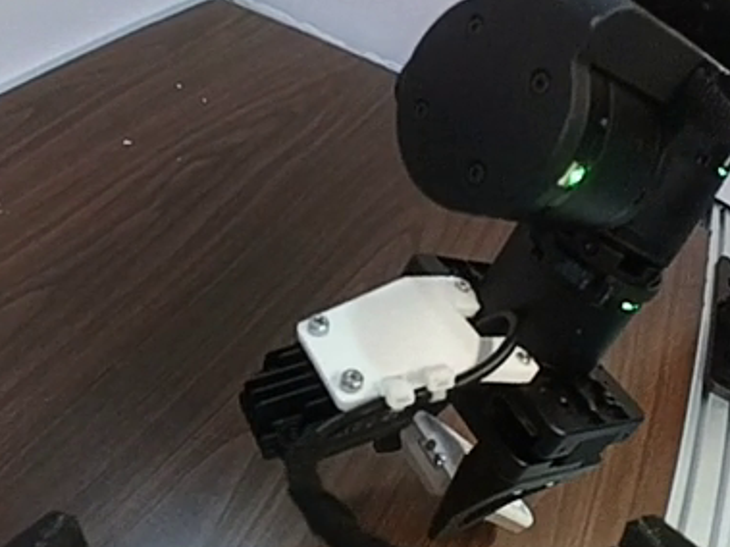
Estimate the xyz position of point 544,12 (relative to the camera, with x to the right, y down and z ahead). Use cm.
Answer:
(4.2, -6.0, 13.8)

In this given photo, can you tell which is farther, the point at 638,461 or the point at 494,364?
the point at 638,461

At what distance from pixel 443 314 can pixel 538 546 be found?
0.237m

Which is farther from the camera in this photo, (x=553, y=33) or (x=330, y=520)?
(x=330, y=520)

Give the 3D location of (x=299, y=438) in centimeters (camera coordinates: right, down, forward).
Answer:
(-2.0, 5.0, 19.2)

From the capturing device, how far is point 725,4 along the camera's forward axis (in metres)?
0.170

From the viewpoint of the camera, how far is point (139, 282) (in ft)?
1.483

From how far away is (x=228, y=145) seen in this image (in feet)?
1.920

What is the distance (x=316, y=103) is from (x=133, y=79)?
0.648ft

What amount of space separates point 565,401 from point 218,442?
23.3 centimetres

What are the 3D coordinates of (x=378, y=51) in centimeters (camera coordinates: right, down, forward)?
(1.8, -28.2, 79.1)

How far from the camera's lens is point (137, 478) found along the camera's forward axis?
0.353 meters

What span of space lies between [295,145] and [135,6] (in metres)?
0.324

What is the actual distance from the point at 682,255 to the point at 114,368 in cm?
55.1

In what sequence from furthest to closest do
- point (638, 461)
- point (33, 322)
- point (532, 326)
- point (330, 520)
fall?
1. point (638, 461)
2. point (33, 322)
3. point (330, 520)
4. point (532, 326)

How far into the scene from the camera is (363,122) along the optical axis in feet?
2.163

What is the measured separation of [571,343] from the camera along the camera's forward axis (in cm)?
22.3

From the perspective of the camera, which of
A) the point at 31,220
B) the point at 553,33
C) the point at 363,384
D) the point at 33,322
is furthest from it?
the point at 31,220

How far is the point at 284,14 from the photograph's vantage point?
2.670 feet

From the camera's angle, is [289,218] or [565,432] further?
[289,218]

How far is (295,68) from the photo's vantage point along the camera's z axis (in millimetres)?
713

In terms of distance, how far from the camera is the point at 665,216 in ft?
0.641

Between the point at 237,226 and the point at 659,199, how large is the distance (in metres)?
0.379
